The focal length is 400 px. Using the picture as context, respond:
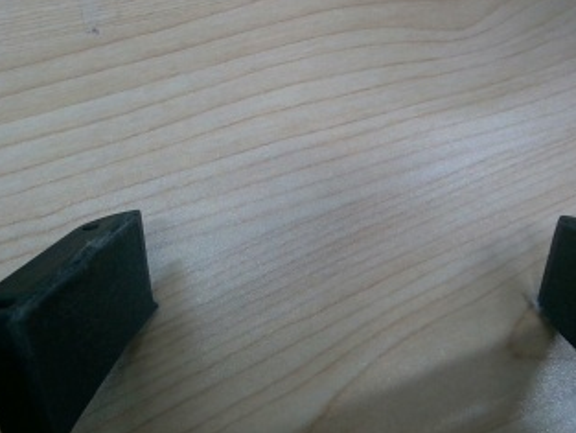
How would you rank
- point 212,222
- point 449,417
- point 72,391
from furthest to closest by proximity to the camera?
point 212,222 → point 449,417 → point 72,391

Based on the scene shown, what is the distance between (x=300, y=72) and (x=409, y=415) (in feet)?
0.332

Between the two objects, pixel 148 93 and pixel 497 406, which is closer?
pixel 497 406

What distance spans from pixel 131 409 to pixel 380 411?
0.055 metres

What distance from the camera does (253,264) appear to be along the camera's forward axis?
103 millimetres

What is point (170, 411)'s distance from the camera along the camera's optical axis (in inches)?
3.52

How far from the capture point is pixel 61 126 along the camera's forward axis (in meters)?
0.122

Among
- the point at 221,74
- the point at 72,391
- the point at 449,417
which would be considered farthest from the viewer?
the point at 221,74

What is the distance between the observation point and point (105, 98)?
125 millimetres

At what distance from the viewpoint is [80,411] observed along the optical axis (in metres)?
0.065

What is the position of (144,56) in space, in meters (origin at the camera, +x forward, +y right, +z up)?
(0.132, -0.047, 0.052)

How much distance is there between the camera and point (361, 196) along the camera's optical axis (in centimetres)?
10.9

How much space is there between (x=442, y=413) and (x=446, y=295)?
0.027 m

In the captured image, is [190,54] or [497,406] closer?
[497,406]

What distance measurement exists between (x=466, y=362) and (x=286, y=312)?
4.4 cm

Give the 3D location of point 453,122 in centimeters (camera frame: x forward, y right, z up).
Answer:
(11.8, 5.0, 2.8)

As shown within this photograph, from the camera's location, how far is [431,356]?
0.092 meters

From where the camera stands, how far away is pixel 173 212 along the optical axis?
4.31 inches

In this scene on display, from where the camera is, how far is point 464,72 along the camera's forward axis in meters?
0.126

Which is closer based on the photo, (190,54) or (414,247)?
(414,247)

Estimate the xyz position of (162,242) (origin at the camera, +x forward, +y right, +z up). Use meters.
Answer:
(0.106, -0.033, -0.007)

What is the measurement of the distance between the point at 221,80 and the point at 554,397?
124 millimetres

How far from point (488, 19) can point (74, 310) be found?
151 mm
